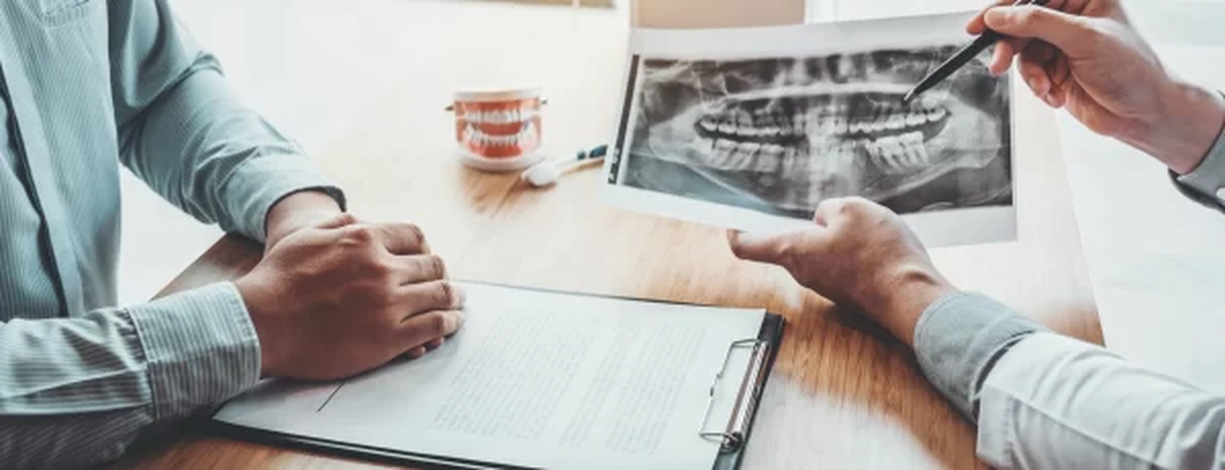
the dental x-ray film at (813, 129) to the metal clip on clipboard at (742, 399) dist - 0.32 metres
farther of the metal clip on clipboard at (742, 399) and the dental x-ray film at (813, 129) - The dental x-ray film
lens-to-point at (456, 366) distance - 1.29 metres
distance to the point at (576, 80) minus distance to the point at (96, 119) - 0.39 metres
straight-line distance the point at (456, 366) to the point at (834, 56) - 0.43 metres
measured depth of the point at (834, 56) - 1.47 metres
